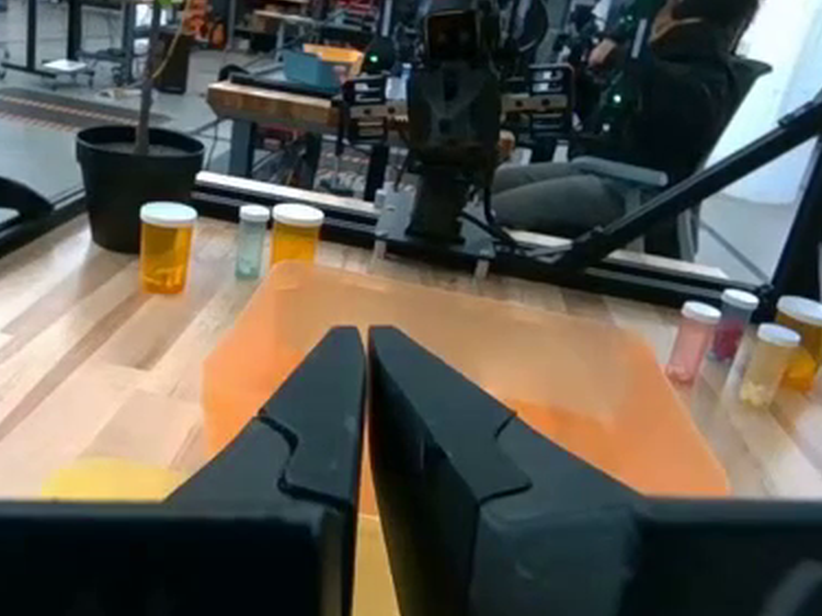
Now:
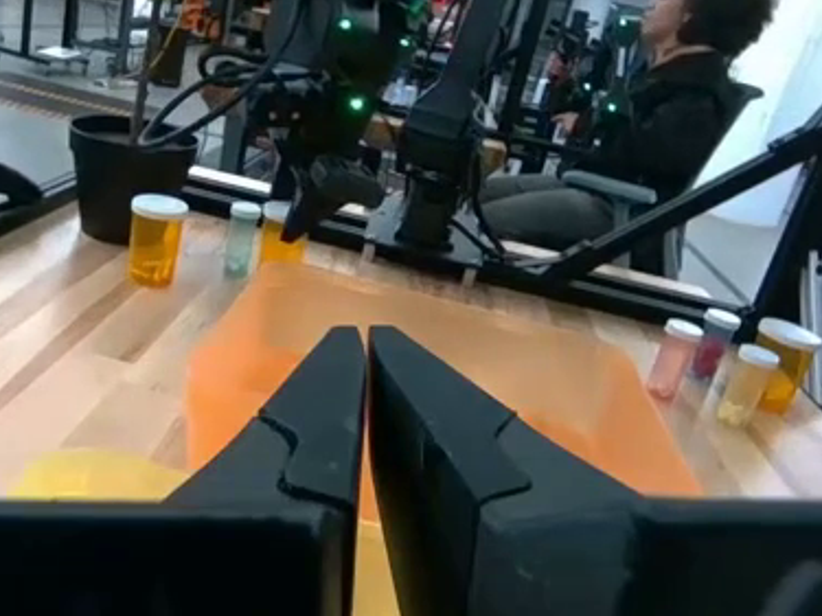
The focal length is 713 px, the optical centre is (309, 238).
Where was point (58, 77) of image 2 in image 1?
[64, 90]
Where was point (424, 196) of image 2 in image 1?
[433, 190]
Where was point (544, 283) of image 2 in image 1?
[558, 272]
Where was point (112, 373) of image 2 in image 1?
[129, 382]
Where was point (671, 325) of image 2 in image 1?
[688, 308]
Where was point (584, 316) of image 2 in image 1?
[599, 303]
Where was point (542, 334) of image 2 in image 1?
[557, 323]
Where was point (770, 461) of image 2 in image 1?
[795, 441]
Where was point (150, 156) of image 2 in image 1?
[156, 164]
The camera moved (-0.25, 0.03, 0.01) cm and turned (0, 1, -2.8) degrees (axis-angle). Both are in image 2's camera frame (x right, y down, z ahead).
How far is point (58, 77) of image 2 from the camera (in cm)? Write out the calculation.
Match in image 1: (64, 90)
Lens distortion: small
Corrected for the turn = (64, 90) rotated by (0, -1, 2.8) degrees = (58, 77)
Parallax in x = 58 − 58 = 0 px, too small to triangulate
Depth ≈ 545.0 cm
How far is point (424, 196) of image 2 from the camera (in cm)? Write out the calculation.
Match in image 1: (433, 190)
Lens distortion: small
Corrected for the turn = (433, 190) rotated by (0, -1, 2.8) degrees = (422, 196)
Parallax in x = 422 − 424 = -2 px, too small to triangulate
Depth ≈ 76.9 cm
